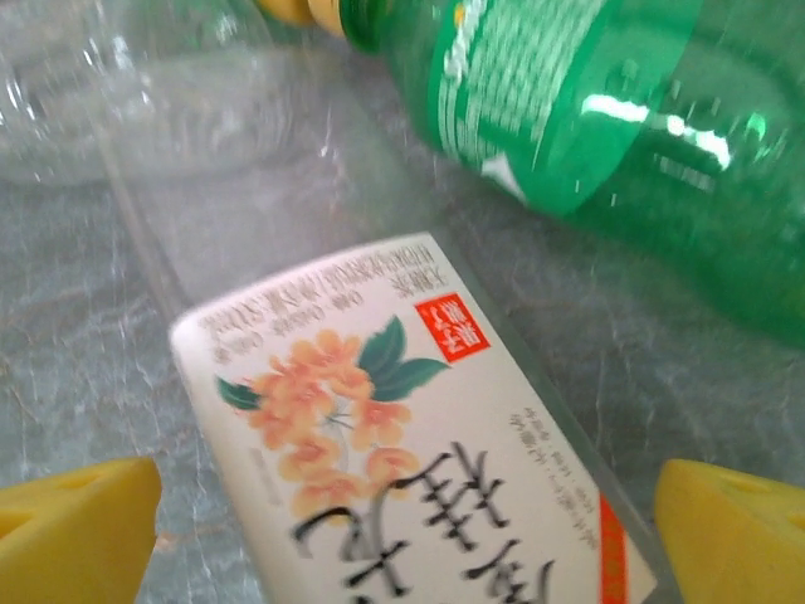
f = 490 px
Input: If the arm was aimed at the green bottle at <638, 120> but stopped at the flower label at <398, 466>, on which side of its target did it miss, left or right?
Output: left
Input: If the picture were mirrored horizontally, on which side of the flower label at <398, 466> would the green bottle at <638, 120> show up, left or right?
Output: left
